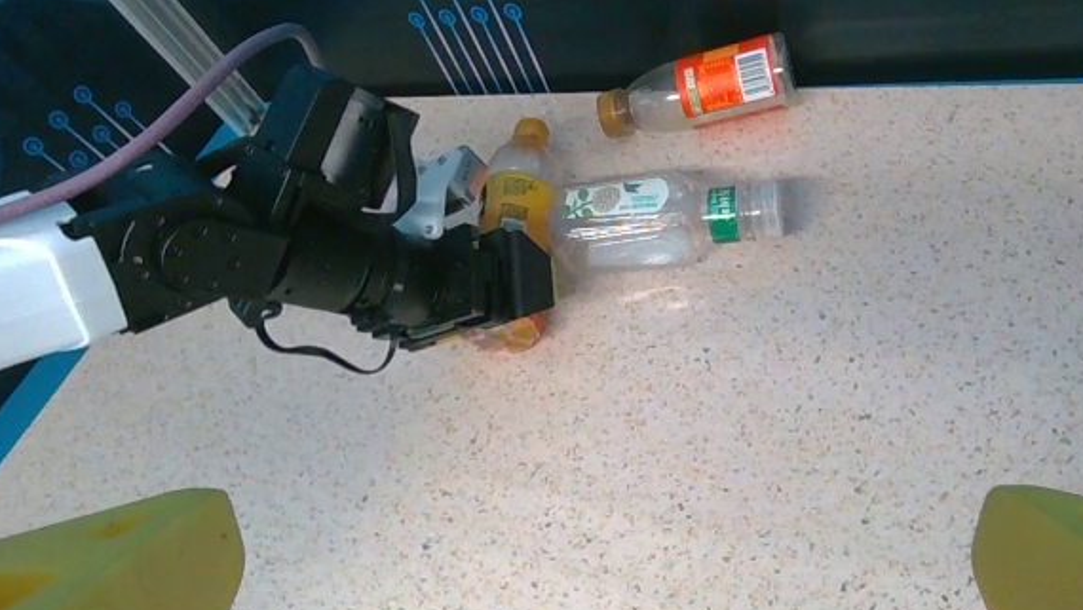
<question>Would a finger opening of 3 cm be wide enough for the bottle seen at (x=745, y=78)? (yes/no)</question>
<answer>No.</answer>
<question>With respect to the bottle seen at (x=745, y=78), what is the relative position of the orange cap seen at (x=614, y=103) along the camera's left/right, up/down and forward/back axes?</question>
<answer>9.9 cm to the left; 0.9 cm down; 5.0 cm forward.</answer>
